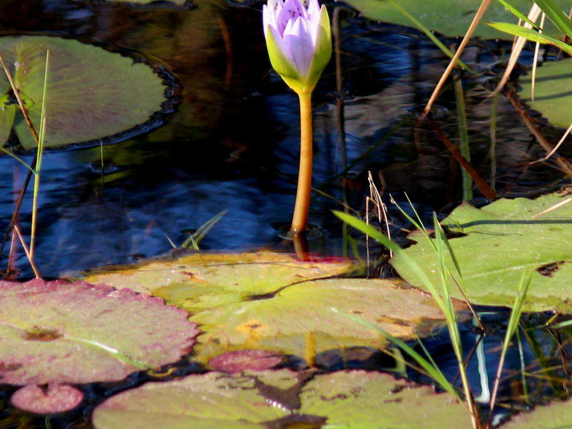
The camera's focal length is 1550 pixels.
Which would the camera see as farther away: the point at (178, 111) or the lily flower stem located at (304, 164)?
The point at (178, 111) is deeper.
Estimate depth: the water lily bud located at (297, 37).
112.6 cm or so.
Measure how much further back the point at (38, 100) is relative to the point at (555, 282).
I'd say 25.1 cm.
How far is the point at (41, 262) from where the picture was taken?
It's about 115.2 cm away.
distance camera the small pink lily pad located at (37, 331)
About 105.1 cm.
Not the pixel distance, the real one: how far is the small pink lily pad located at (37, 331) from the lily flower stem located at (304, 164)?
About 24.2 cm.
